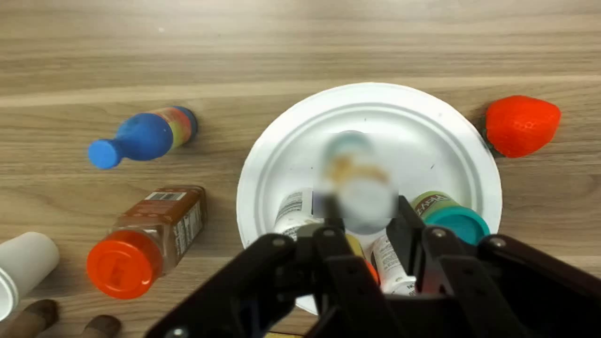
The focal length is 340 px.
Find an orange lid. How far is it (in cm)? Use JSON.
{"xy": [124, 257], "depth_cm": 21.5}
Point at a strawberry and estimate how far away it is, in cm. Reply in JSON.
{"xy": [522, 116], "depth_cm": 23.7}
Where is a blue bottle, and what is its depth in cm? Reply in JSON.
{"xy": [161, 128], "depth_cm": 23.6}
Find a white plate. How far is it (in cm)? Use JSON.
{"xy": [433, 144], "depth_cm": 28.2}
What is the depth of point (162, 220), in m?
0.245
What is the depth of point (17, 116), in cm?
30.6
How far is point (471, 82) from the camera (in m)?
0.271
